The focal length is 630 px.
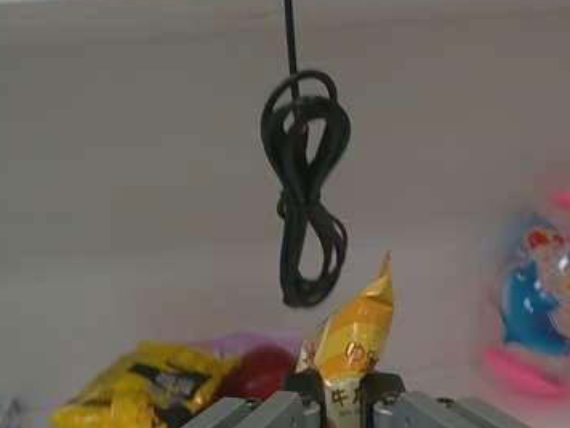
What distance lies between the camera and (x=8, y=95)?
534 mm

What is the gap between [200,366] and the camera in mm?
467

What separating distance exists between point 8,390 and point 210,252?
0.232 meters

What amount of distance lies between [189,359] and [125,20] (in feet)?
0.803

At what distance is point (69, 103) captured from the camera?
53.8 cm

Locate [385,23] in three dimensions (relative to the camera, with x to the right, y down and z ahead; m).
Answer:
(0.084, -0.160, 0.529)

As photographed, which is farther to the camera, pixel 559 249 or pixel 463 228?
pixel 463 228

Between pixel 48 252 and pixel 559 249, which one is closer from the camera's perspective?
pixel 559 249

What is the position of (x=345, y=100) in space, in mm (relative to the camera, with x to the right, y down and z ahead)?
(53, -99, 549)

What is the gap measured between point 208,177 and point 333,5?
0.208 metres

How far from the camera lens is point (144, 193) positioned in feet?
1.826

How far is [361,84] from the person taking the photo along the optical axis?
0.546m

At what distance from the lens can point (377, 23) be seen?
20.67 inches

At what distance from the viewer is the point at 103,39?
49.5 centimetres

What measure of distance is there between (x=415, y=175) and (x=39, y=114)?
0.330 m

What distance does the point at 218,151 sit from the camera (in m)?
0.553

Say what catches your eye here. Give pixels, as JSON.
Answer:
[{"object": "yellow-wrapped candy", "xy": [351, 334]}]
